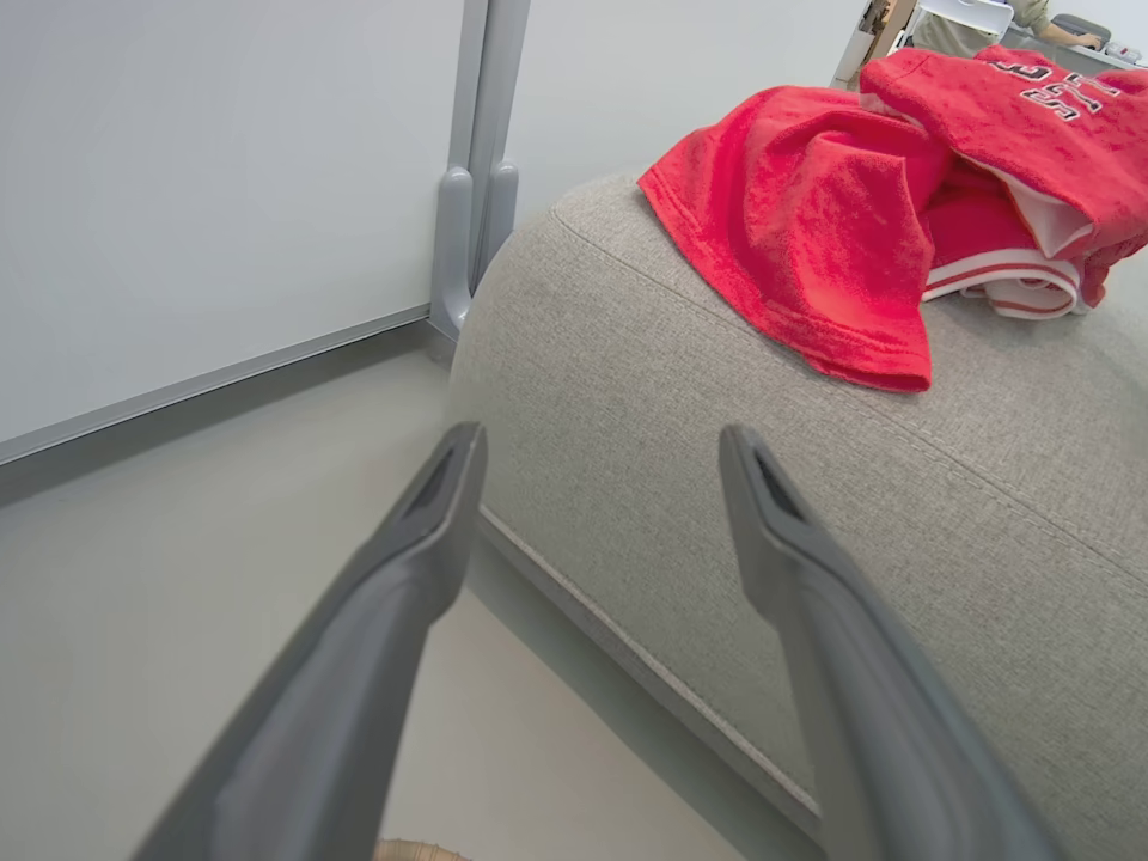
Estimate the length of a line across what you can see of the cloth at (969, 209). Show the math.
True size ≈ 14.9 cm
Opposite edges: (893, 55), (1021, 314)
Size in the image = √((1021 − 893)² + (314 − 55)²) = 289 px
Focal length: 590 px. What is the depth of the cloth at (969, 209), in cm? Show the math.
Distance from the camera = focal length × true size / size in the image = 590 × 14.9 / 289 = 30.4 cm
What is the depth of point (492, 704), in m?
0.438
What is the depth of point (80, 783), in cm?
33.3
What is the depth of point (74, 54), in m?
0.322
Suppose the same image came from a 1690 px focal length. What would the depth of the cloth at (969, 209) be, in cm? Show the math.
Distance from the camera = focal length × true size / size in the image = 1690 × 14.9 / 289 = 87.1 cm
